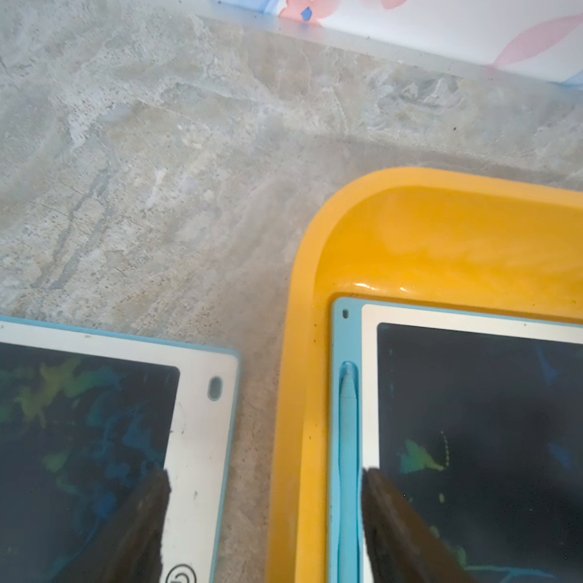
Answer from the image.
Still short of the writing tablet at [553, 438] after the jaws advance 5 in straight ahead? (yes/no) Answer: No.
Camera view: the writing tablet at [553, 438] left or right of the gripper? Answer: Confirmed: right.
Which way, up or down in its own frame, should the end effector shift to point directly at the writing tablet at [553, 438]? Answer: The gripper should go down.
